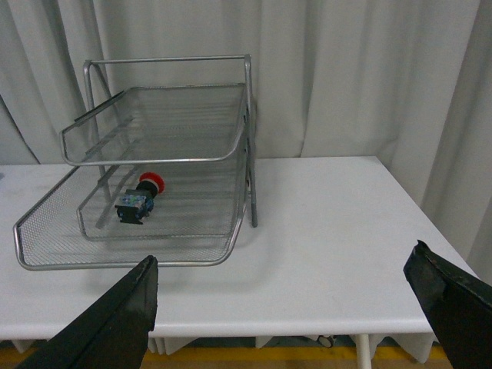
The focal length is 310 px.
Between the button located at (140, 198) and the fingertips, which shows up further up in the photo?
the button located at (140, 198)

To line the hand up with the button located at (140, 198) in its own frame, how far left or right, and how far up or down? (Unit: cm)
14.8 cm to the left, then 14.2 cm down

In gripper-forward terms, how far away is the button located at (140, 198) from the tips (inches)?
approx. 10.3 in

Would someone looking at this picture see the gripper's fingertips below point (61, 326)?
no

